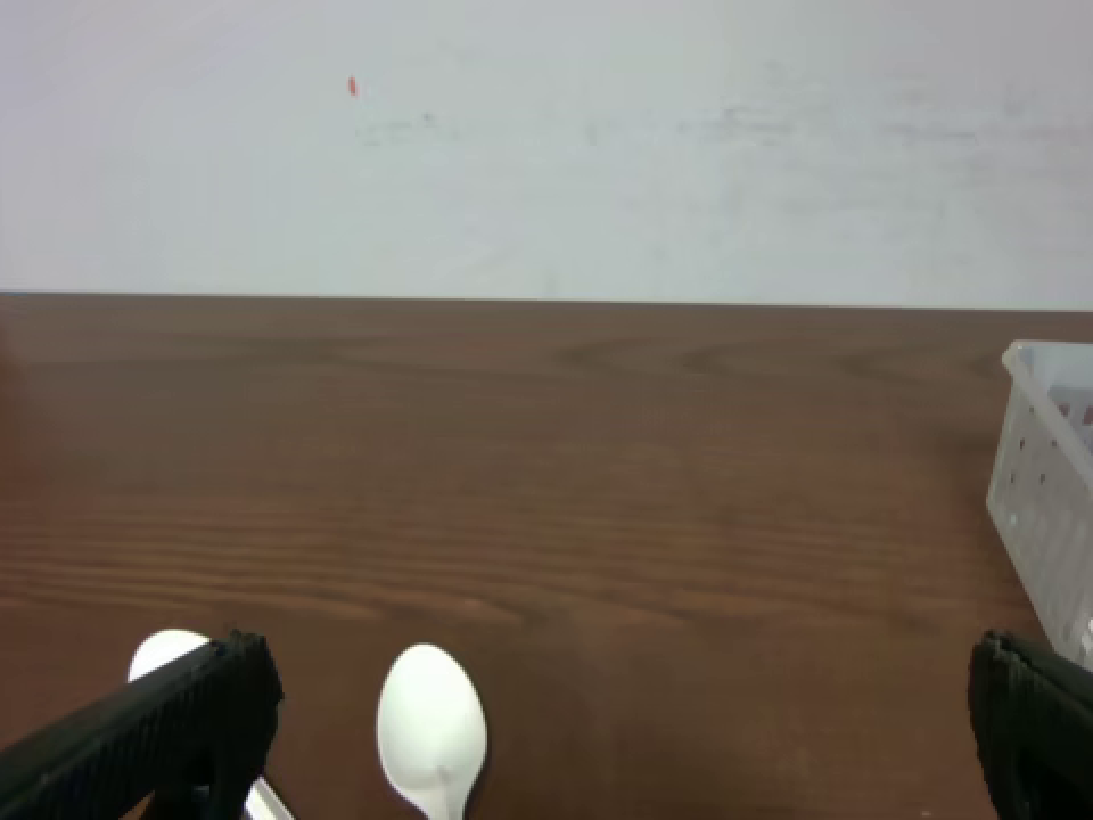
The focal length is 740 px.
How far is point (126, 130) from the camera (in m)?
0.559
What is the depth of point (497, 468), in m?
0.416
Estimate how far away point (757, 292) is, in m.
0.615
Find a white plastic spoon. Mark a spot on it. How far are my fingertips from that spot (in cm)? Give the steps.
Where the fingertips would meet: at (607, 674), depth ≈ 9.5 cm
White plastic spoon: at (431, 709), depth ≈ 27.1 cm
Forward = object depth - fingertip depth = 27.1 - 9.5 = 17.6 cm
Right of the fingertips ≈ -6.6 cm
Down from the fingertips ≈ 7.5 cm
Total distance = √(forward² + right² + down²) = √(17.6² + (-6.6)² + 7.5²) = 20.2 cm
